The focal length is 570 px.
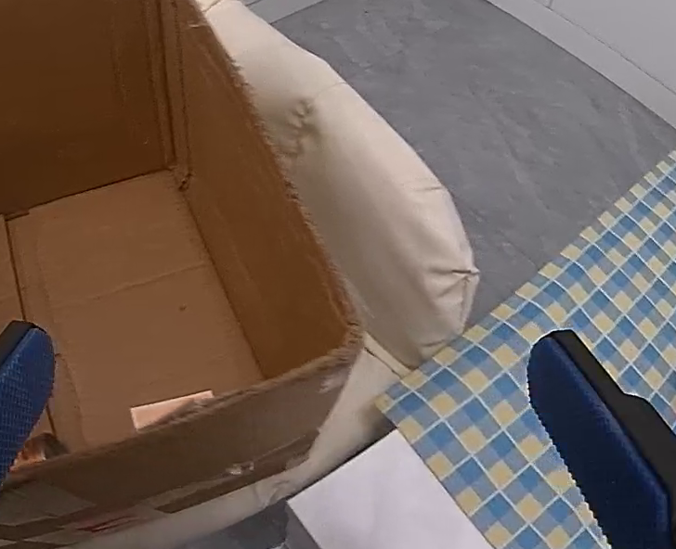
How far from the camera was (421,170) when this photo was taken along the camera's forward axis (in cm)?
35.3

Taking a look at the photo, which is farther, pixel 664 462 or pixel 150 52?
pixel 150 52

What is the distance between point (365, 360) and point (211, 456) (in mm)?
210

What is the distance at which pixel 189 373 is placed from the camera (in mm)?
388

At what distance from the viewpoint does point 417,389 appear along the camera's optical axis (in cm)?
36.2

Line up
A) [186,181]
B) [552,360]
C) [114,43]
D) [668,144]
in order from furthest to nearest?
[668,144] → [186,181] → [114,43] → [552,360]

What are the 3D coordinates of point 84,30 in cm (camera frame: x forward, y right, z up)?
(31.5, -16.2, 15.2)

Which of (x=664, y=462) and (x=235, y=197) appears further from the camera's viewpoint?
(x=235, y=197)

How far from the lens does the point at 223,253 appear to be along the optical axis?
15.98 inches

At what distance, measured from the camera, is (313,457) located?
1.263 ft

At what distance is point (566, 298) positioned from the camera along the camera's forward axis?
39.6 cm

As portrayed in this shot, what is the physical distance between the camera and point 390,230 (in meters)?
0.35

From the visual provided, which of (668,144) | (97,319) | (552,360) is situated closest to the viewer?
(552,360)

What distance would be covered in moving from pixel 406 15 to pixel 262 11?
1.202ft

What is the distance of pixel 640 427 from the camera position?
0.08m

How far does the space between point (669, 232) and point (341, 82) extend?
30.9 cm

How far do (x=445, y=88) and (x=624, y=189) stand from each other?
44.8cm

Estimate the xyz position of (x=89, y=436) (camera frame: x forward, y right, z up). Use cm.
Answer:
(35.1, -16.3, -11.6)

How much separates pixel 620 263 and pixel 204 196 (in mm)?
331

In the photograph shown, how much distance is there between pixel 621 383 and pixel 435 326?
0.14 m

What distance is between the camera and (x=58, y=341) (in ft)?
1.25

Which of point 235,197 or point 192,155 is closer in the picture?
point 235,197

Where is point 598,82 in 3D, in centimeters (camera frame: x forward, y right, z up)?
(124.0, 64.8, 43.8)
